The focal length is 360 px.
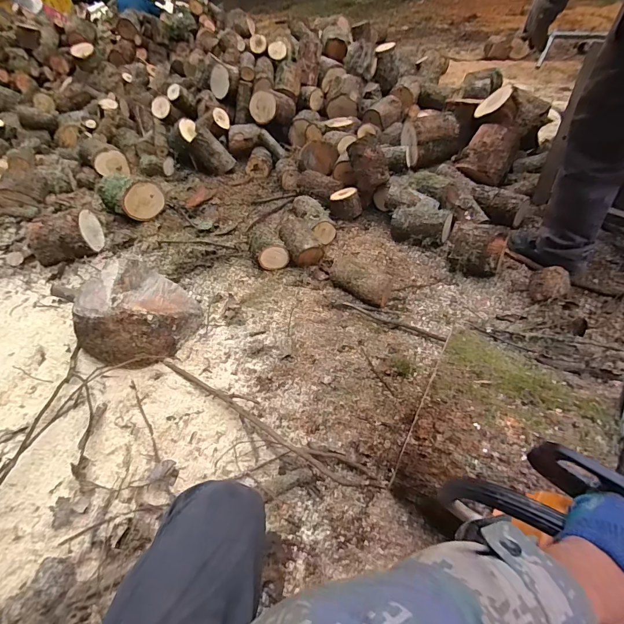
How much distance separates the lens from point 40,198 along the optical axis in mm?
2037

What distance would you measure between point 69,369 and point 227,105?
2.031 m

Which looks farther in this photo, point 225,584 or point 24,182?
point 24,182

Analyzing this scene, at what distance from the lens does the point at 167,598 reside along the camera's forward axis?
43.6 cm

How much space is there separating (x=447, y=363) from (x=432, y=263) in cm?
85.1

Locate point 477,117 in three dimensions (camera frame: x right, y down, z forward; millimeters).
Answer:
(813, -959, 1785)

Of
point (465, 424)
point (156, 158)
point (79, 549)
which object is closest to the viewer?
point (465, 424)

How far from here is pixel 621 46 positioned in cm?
83.0

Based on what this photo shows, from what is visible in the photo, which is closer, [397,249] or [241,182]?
[397,249]

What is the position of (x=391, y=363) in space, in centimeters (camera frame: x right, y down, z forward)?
(22.9, 14.7, 104.3)

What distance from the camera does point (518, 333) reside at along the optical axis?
43.84 inches

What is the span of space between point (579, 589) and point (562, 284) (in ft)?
3.624

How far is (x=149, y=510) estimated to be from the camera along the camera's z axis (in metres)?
0.826

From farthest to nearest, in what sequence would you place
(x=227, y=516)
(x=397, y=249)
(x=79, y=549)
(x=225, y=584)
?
1. (x=397, y=249)
2. (x=79, y=549)
3. (x=227, y=516)
4. (x=225, y=584)

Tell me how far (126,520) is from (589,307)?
145.8 centimetres

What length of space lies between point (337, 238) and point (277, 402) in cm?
89.3

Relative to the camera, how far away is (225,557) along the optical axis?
1.563 ft

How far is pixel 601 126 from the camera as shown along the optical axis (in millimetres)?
941

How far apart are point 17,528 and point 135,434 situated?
28.6 centimetres

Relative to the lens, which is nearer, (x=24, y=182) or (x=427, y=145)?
(x=427, y=145)

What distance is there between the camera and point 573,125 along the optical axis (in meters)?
0.988

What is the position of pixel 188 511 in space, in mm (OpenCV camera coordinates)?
(-179, 289, 526)

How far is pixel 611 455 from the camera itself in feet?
1.785
